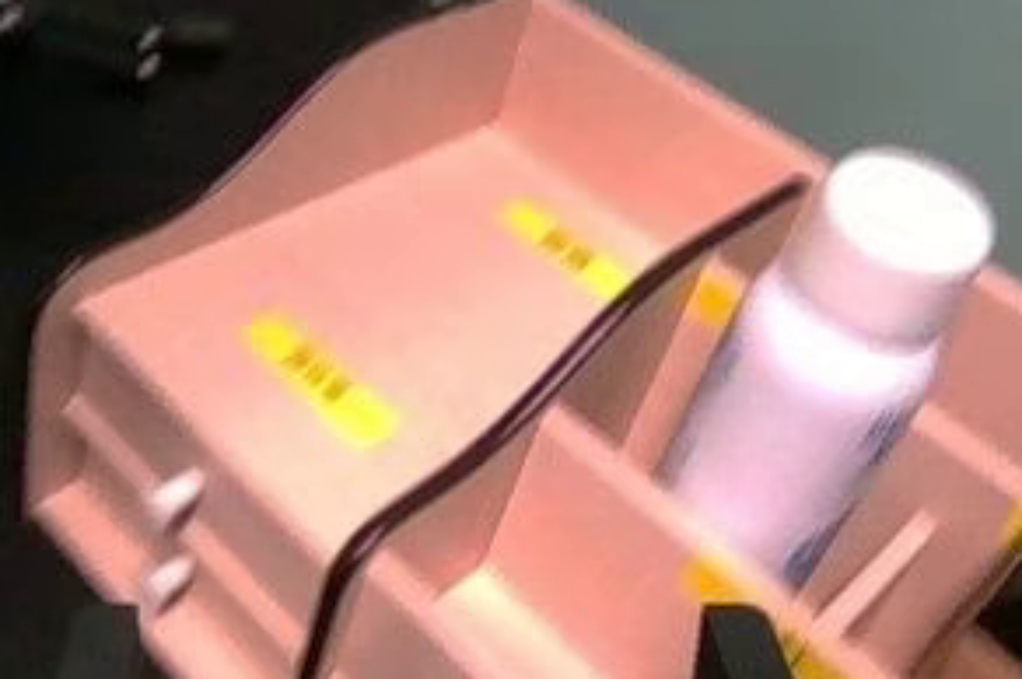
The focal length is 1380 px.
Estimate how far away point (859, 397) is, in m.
0.283
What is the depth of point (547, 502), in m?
0.341
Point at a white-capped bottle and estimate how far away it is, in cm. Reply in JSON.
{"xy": [820, 372], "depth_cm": 28.4}
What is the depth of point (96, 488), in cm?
40.1
